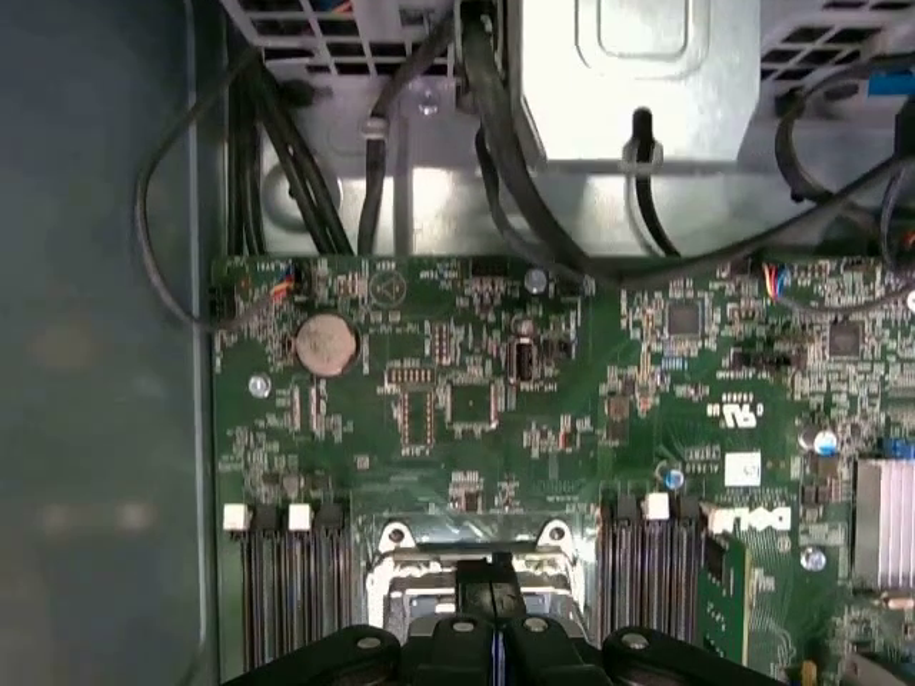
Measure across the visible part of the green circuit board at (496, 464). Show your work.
Real span ≈ 22.6 cm
Opposite edges: (215, 454), (854, 477)
Span in the image = √((854 - 215)² + (477 - 454)²) = 639 px
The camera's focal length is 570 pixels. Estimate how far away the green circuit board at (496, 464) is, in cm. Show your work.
Depth = focal length × real span / span in the image = 570 × 22.6 / 639 = 20.2 cm
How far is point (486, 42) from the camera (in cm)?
12.6
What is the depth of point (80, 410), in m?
0.128
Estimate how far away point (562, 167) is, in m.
0.116
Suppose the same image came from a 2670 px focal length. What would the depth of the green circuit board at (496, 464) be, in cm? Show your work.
Depth = focal length × real span / span in the image = 2670 × 22.6 / 639 = 94.4 cm
